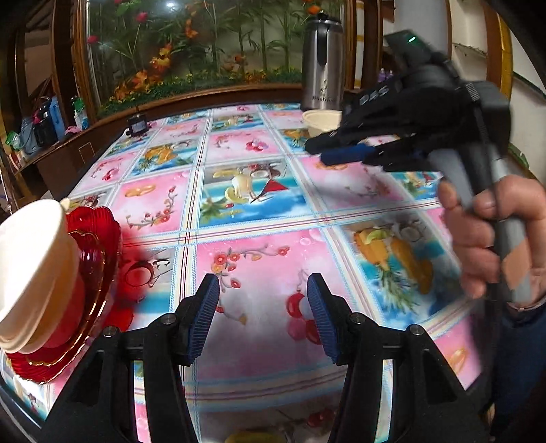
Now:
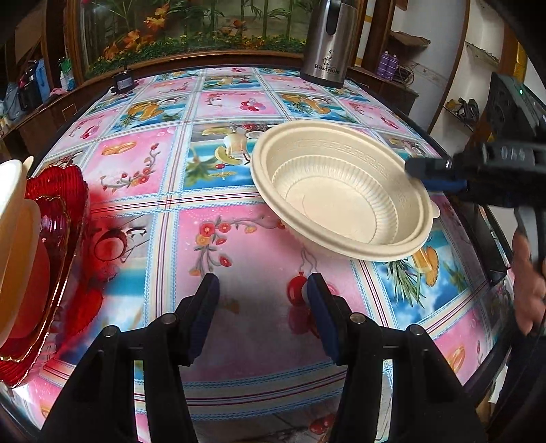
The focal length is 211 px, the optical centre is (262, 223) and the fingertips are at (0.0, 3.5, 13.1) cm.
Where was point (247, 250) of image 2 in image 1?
[253, 274]
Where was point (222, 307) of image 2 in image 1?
[233, 319]
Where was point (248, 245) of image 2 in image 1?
[255, 270]
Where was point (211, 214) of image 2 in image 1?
[223, 247]
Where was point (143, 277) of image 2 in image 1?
[168, 298]
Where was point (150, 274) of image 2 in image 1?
[174, 296]
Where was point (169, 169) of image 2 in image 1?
[186, 209]
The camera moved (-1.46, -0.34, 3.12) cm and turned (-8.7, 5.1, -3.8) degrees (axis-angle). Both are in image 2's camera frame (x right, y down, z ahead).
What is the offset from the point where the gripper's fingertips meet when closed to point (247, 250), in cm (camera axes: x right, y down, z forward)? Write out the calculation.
In image 1: (253, 274)
Lens distortion: small
Without the rotation = (253, 274) rotated by (8.7, -5.1, 3.8) degrees = (232, 240)
Shift in x = 232 - 247 = -15 px
Pixels from centre = 232 - 262 = -30 px
Depth = (focal length * move right - pixels from centre * move ahead) / shift = (211 * (-1.46) - (-30) * 3.12) / (-15) = (-308.06 - (-93.6)) / (-15) = -214.46 / (-15) = 14.3 cm
Right of the camera = (x - centre x) * depth / focal length = (247 - 262) * 14.3 / 211 = -1.0 cm
Down from the camera = (y - centre y) * depth / focal length = (250 - 223) * 14.3 / 211 = 1.8 cm
Offset = (right, down, depth) - fingertips = (-1.0, 1.8, 14.3) - (0.0, 3.5, 13.1) = (-1.0, -1.7, 1.2) cm
Between the fingers? no
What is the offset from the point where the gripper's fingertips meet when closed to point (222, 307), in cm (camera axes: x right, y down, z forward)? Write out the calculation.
In image 1: (233, 319)
Lens distortion: too large to triangulate
Depth: about 11.9 cm
Right of the camera: about -2.4 cm
Down from the camera: about 5.1 cm
Offset = (right, down, depth) - fingertips = (-2.4, 5.1, 11.9) - (0.0, 3.5, 13.1) = (-2.4, 1.6, -1.2) cm
Between the fingers? maybe
